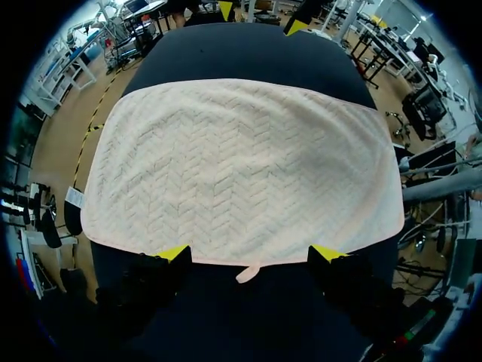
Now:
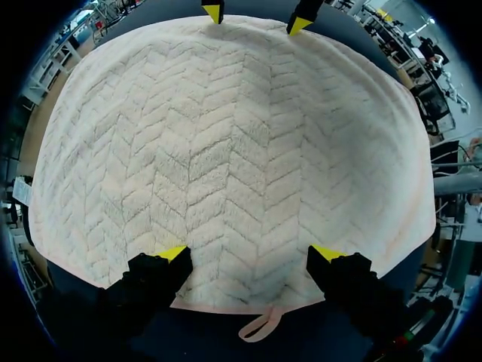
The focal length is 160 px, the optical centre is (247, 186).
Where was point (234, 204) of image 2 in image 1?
[235, 206]
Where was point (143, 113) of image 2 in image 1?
[186, 160]
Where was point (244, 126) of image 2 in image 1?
[238, 169]
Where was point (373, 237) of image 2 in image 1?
[322, 228]
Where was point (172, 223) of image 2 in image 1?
[205, 215]
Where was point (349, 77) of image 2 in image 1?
[310, 122]
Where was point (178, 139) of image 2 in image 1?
[208, 175]
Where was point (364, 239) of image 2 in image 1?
[314, 228]
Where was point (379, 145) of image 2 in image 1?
[328, 168]
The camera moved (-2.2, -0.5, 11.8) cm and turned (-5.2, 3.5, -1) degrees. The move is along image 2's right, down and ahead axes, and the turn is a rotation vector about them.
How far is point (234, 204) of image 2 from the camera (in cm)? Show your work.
In image 1: (235, 206)
Lens distortion: small
Corrected for the turn = (235, 206) rotated by (5.2, -3.5, 1) degrees = (225, 191)
Disparity in y = 191 - 204 = -13 px
Pixels from centre = 191 - 186 = 5 px
Depth = (focal length × move down - pixels from centre × move ahead) / disparity = (160 × (-0.5) - 5 × 11.8) / (-13) = (-80 - 59) / (-13) = -139 / (-13) = 10.7 cm
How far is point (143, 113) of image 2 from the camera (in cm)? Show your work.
In image 1: (186, 160)
Lens distortion: too large to triangulate
Depth ≈ 9.3 cm
